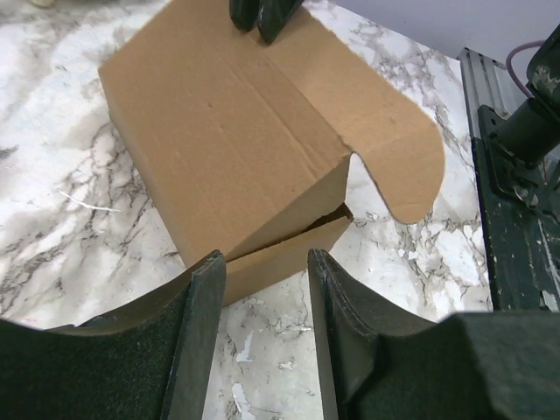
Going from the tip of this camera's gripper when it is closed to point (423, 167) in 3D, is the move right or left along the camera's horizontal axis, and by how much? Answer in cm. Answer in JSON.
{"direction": "right", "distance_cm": 7.1}

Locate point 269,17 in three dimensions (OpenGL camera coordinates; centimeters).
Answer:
(-0.7, 10.0, -17.3)

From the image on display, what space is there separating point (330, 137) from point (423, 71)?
0.466 metres

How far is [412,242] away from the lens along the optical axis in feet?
0.964

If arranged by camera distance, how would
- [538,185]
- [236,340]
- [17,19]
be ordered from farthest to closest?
[538,185], [17,19], [236,340]

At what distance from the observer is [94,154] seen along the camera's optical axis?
0.252 meters

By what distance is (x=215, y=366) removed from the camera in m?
0.189

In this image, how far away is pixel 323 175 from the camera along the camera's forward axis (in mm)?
154

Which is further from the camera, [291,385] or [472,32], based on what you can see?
[472,32]

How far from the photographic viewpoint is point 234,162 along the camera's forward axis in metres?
0.174

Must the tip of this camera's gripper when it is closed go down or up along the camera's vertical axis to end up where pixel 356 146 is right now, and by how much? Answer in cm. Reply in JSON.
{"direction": "up", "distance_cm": 4.9}

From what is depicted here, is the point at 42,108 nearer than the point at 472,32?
Yes

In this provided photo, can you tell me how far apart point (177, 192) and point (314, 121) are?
82 mm

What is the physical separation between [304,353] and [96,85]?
28.0 centimetres

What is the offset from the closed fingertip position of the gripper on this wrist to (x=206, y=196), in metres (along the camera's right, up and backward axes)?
(-0.032, 0.028, -0.027)

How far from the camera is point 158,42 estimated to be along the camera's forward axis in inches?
8.63

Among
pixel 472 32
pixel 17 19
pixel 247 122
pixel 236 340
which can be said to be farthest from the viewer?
pixel 472 32

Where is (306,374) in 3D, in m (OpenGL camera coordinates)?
(0.014, -0.094, -0.201)

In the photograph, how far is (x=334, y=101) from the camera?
6.55 inches

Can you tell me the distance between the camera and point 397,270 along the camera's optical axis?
0.270m

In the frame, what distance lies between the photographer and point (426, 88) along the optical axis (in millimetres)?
497

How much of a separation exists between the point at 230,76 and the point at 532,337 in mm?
187

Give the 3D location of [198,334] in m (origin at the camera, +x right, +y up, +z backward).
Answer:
(-0.024, -0.034, -0.098)

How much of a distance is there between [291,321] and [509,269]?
224 millimetres

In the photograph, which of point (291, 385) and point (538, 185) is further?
point (538, 185)

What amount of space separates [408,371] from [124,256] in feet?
0.666

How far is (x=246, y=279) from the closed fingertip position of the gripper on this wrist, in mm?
46
